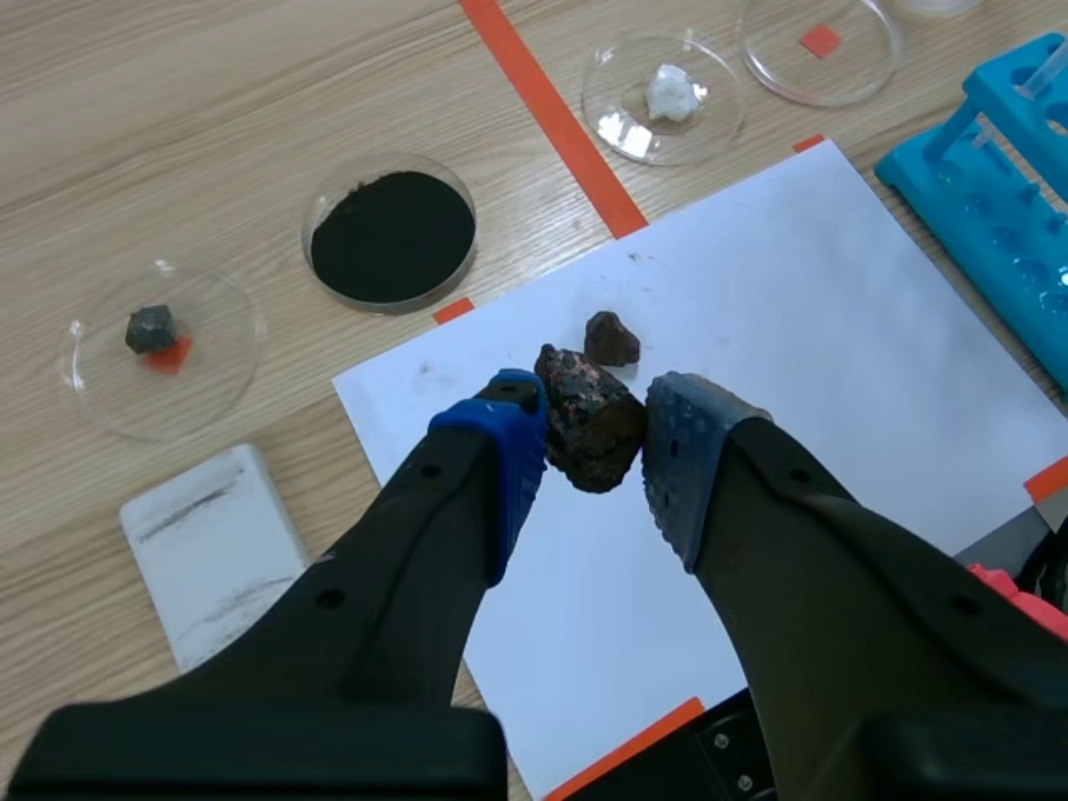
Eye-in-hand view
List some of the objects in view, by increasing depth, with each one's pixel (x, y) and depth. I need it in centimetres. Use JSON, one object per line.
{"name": "clear glass dish", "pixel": [117, 389], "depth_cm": 30.7}
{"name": "red plastic object", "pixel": [169, 362], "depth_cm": 31.1}
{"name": "blue test tube rack", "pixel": [997, 224], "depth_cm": 31.8}
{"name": "clear glass dish", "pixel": [428, 289], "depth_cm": 32.1}
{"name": "white paper sheet", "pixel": [791, 287], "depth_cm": 32.7}
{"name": "dish of black powder", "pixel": [397, 236], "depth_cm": 33.1}
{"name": "white mineral chunk", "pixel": [670, 94], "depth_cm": 34.9}
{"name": "clear glass dish", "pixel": [619, 72], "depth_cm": 37.0}
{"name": "clear glass dish", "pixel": [870, 50], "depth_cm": 37.7}
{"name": "red plastic object", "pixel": [821, 40], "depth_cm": 37.9}

